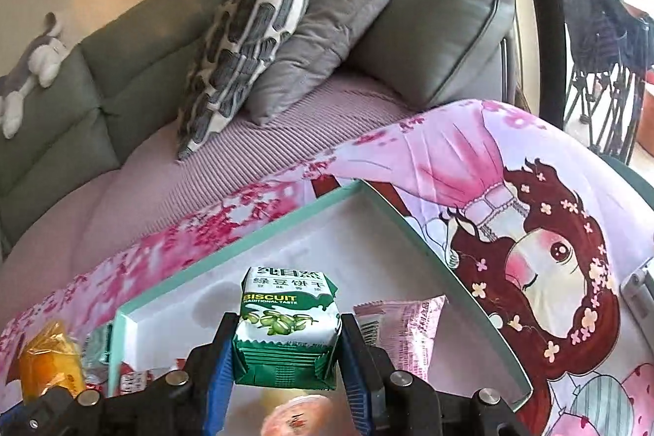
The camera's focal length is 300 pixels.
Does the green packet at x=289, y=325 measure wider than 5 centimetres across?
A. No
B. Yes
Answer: A
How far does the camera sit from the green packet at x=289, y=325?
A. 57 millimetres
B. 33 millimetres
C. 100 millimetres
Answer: C
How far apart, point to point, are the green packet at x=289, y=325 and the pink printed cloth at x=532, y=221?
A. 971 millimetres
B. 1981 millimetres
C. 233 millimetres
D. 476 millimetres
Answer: C
